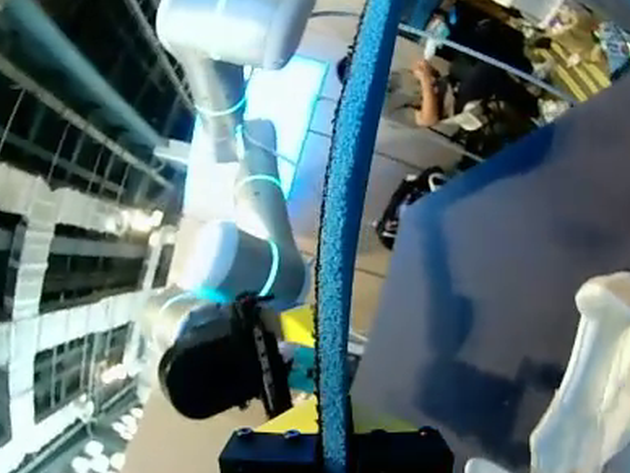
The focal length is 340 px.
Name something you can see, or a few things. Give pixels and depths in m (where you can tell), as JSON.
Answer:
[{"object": "insole", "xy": [340, 275], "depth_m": 0.071}, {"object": "shoe", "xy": [616, 421]}]

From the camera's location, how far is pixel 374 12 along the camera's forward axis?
0.066 metres

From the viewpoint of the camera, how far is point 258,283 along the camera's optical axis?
0.463 m

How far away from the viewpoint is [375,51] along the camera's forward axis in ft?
0.217

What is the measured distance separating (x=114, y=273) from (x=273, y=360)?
22.869 ft

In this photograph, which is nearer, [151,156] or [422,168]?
[422,168]

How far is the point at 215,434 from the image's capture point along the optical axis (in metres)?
2.291

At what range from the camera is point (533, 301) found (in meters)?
0.357

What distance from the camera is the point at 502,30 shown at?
1.792 meters

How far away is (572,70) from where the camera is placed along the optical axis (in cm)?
129.5

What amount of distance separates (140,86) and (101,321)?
4.274 m

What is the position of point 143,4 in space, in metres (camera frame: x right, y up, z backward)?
(-2.792, 3.779, -4.085)

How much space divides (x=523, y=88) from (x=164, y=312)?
190.1 cm

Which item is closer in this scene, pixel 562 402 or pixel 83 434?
pixel 562 402

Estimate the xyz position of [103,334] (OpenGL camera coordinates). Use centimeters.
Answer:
(-432.6, -185.7, -579.8)

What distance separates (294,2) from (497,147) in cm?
188.7

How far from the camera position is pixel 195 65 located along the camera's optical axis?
0.402 m

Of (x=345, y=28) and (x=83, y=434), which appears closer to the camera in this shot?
(x=345, y=28)
